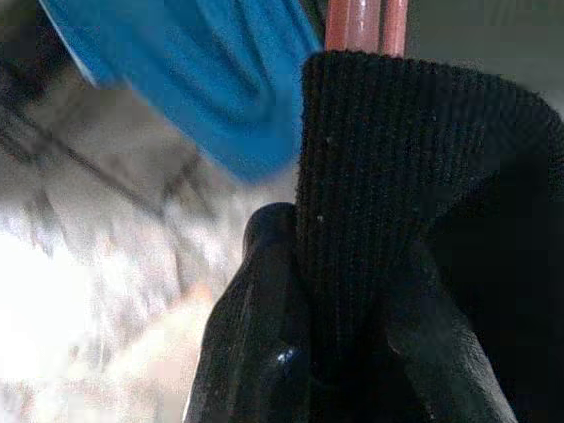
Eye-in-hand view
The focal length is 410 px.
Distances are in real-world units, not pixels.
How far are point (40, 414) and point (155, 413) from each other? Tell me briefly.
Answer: I'd say 0.351 m.
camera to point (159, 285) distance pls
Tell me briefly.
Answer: Estimated at 1.151 m.
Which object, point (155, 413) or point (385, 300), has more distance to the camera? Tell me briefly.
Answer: Farther: point (155, 413)
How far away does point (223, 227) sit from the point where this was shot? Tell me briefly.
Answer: 1.173 m from the camera.
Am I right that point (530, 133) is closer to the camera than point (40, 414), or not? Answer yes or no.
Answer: Yes.
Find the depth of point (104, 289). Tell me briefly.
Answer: Its depth is about 1.219 m.
